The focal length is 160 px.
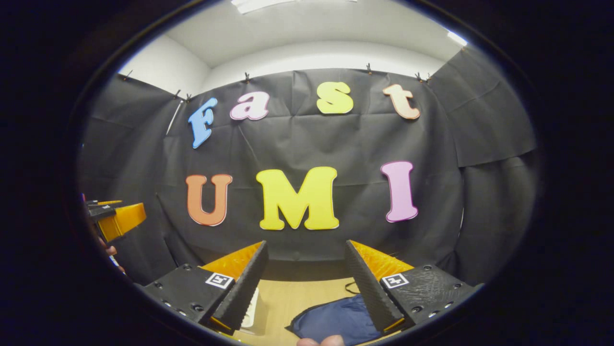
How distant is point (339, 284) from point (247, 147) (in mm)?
851

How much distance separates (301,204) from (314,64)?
0.89m

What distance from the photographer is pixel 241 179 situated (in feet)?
2.04

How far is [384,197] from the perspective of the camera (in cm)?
59.9

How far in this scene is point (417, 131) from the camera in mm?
596

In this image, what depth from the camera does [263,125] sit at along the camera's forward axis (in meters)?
0.64

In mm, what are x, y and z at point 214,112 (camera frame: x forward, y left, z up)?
(649, 507, 394)

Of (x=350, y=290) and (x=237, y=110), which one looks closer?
(x=350, y=290)

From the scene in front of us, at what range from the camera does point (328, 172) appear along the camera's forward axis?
0.63 m

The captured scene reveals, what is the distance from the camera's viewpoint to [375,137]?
2.031 ft

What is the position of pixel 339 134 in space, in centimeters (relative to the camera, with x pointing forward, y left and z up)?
(63.2, -13.5, 20.7)

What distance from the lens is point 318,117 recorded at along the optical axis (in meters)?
0.64

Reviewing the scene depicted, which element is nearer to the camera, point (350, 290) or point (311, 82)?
point (350, 290)

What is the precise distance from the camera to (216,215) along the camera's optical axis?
0.61 meters

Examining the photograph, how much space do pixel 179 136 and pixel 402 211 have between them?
4.132 ft

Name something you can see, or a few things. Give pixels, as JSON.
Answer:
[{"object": "schoolbag", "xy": [336, 319]}]

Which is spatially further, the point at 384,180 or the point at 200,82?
the point at 200,82

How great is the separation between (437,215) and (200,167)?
1.22m
